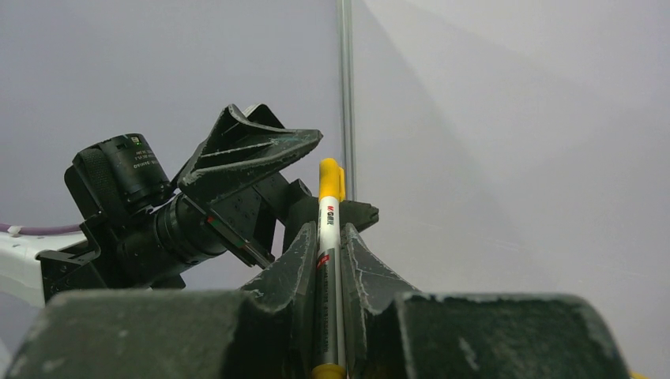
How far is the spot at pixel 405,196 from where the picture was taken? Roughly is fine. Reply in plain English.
The camera is 908 millimeters from the spot at pixel 405,196.

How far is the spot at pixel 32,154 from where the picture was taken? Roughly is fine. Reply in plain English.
The camera is 604 millimeters from the spot at pixel 32,154.

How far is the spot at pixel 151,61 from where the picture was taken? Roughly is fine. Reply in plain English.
The camera is 697 millimeters from the spot at pixel 151,61.

